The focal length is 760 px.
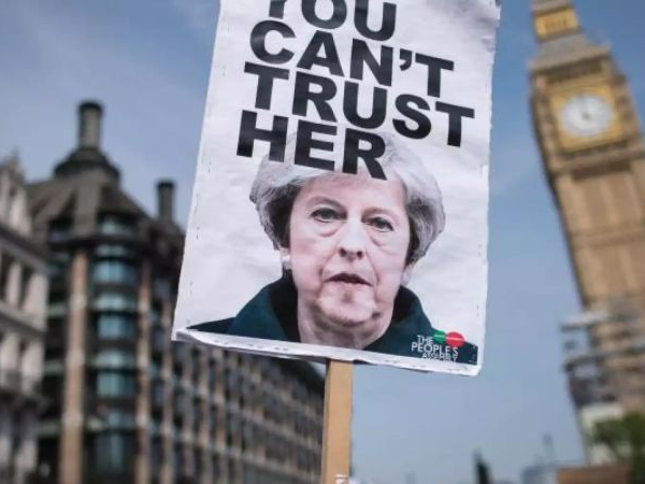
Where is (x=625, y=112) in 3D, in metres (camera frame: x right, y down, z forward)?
(31.34, -13.42, 78.00)

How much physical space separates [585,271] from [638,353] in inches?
542

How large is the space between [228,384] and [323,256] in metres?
46.5

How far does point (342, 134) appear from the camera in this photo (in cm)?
387

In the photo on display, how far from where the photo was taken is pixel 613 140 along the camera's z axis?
77830 mm

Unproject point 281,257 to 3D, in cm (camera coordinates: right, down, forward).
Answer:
(-20, 8, 370)

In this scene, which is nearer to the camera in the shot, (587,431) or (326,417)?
(326,417)

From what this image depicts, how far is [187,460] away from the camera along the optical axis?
42362 millimetres

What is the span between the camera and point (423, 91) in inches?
161

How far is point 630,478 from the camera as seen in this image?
3924cm

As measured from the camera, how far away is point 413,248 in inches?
154

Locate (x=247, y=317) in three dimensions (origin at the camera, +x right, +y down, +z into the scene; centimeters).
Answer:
(-35, 35, 352)

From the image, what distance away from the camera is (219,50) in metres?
3.82

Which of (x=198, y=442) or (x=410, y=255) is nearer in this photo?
(x=410, y=255)

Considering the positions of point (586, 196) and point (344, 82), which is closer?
point (344, 82)

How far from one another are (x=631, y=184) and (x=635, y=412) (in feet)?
119

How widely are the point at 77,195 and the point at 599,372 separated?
4910 centimetres

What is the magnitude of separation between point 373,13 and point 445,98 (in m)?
0.61

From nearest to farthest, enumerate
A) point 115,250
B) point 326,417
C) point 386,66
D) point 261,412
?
point 326,417 < point 386,66 < point 115,250 < point 261,412

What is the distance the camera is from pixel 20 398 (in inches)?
1151

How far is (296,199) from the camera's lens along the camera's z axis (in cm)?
373

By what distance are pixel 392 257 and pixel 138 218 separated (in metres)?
39.9

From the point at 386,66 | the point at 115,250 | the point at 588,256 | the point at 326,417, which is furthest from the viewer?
the point at 588,256
